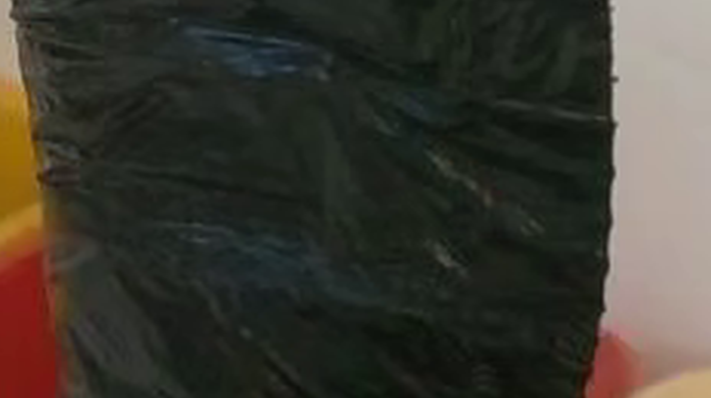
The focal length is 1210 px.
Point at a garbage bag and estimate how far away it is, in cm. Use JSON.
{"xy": [314, 1], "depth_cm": 8.5}
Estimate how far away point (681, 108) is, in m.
0.329
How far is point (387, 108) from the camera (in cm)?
8.7
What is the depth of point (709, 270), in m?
0.339
